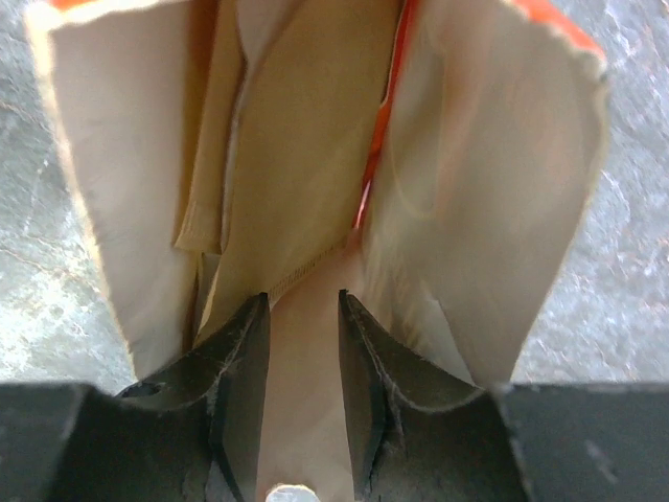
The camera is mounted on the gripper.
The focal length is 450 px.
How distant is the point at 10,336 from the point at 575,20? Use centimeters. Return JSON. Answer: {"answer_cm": 32.1}
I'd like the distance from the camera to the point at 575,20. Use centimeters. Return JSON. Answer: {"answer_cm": 24.0}
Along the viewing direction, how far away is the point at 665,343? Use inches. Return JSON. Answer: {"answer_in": 14.5}
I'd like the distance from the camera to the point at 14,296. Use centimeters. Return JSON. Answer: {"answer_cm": 19.6}
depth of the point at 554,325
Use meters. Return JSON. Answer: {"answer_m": 0.319}
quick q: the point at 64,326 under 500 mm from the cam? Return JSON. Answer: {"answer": true}
